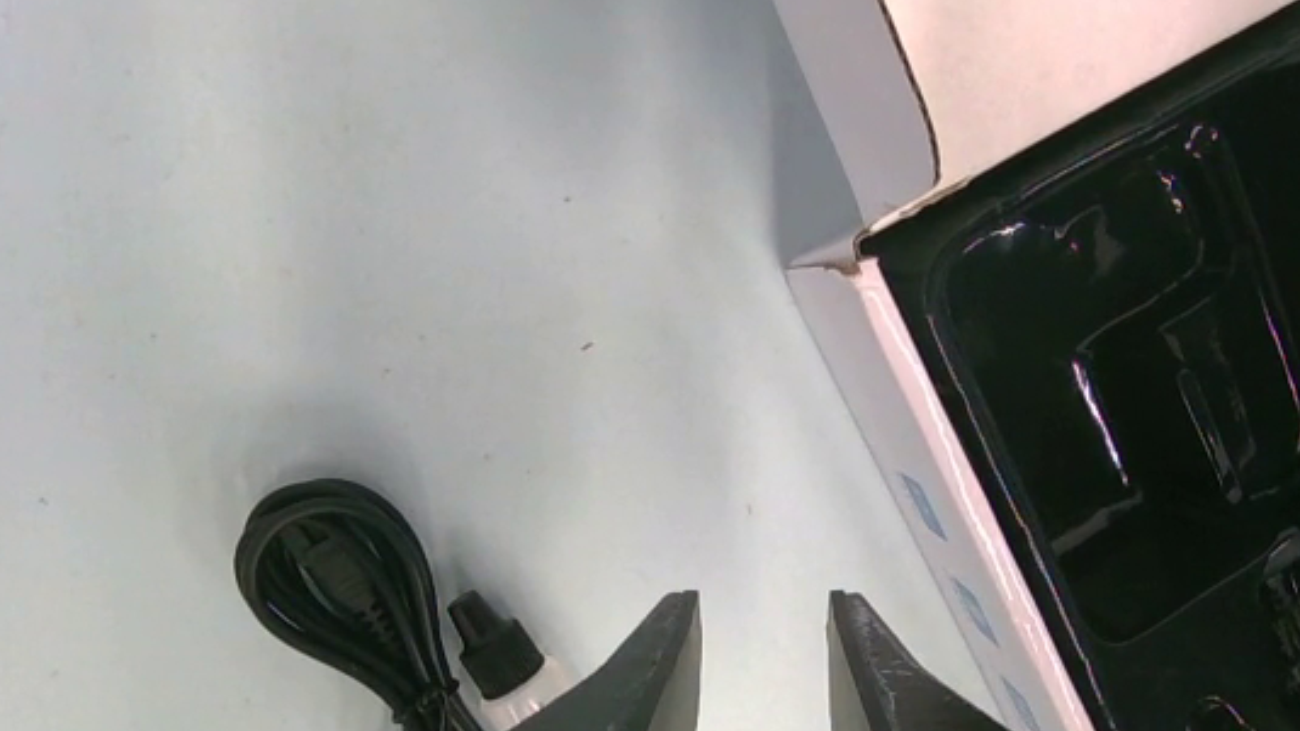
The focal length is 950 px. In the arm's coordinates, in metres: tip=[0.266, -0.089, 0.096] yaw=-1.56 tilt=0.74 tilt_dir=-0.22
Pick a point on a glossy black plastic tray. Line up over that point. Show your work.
Glossy black plastic tray: at (1152, 384)
Going straight down, the gripper lands at: (692, 505)
Error right in the image ≈ 0.100 m
Error up in the image ≈ 0.029 m
Image right, in the arm's axes = (cos(yaw), sin(yaw)) = (cos(-1.56), sin(-1.56)) = (0.011, -1.000)
Image up, in the arm's axes = (-sin(yaw), cos(yaw)) = (1.000, 0.011)
Move = error right × image right + error up × image up = 0.100 × (0.011, -1.000) + 0.029 × (1.000, 0.011) = (0.030, -0.100) m
Target = tip + move = (0.266, -0.089) + (0.030, -0.100) = (0.296, -0.189) m
Length of the move = √(0.030² + (-0.100)²) = 0.104 m
Lined up before the move (within 0.02 m)? 0.104 ≥ 0.02, so no
